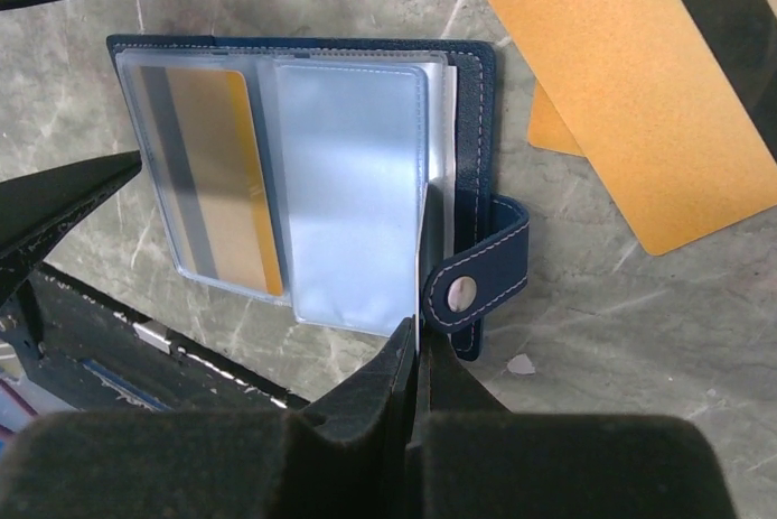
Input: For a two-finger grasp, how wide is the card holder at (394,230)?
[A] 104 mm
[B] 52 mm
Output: [A]
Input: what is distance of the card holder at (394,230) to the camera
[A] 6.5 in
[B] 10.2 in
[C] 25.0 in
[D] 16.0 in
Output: [A]
